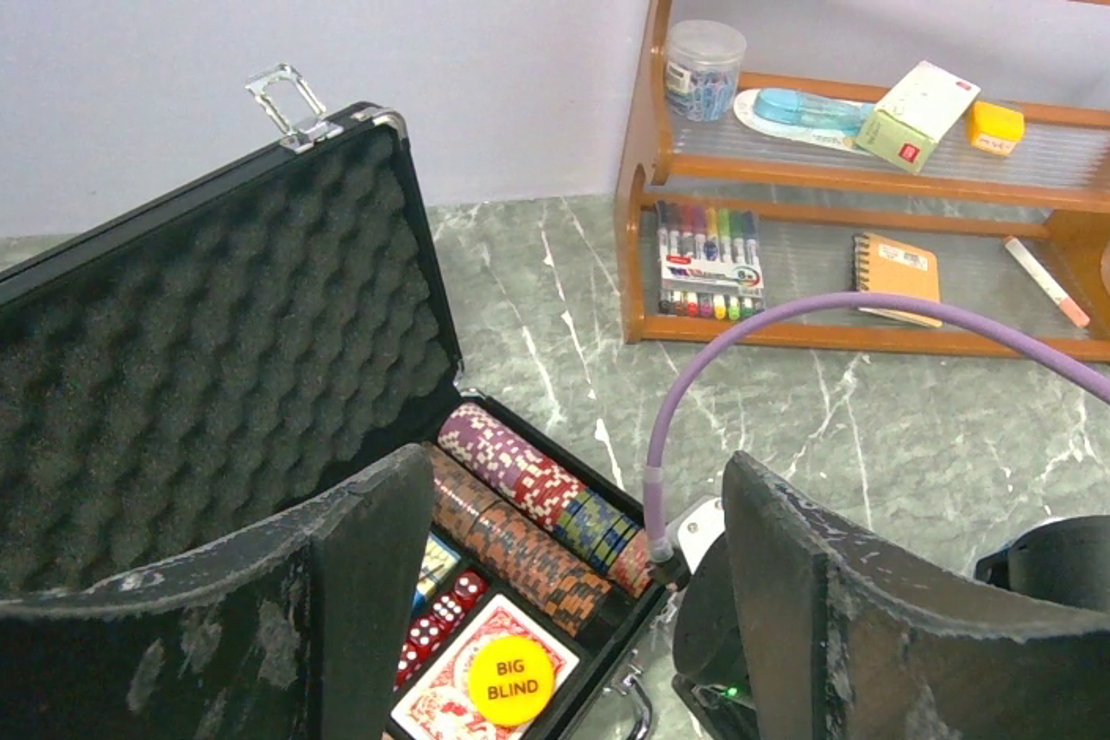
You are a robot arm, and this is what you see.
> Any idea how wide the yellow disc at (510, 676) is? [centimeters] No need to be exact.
Probably around 5 centimeters.
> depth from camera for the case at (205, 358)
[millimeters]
Close to 340 millimeters.
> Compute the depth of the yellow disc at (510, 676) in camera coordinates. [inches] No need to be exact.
Looks like 15 inches.
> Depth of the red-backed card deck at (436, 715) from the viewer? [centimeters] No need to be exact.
I'd say 38 centimeters.
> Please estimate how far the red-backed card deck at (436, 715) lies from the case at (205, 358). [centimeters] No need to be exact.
About 23 centimeters.
